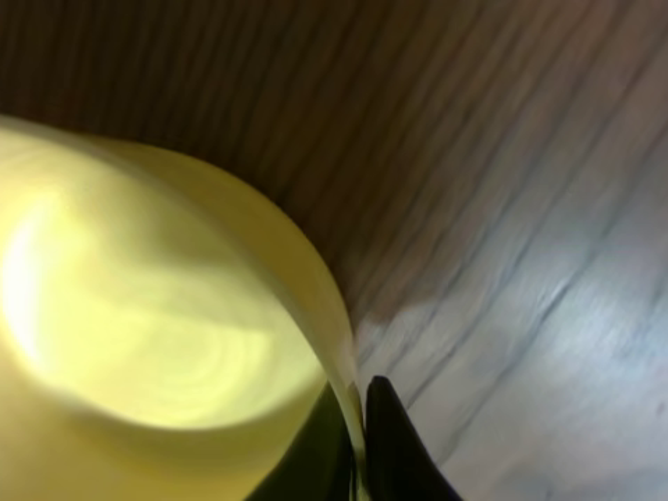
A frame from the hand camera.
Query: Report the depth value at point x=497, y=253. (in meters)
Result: Roughly 0.099m.
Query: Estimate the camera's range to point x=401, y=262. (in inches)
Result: It's roughly 4.1in from the lens.
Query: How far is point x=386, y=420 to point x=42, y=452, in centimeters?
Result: Looks like 11.0cm.
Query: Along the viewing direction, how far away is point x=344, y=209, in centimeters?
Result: Approximately 10.1cm.
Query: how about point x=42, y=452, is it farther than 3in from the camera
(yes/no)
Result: Yes
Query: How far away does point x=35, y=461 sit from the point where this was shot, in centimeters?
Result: 12.9cm or so.
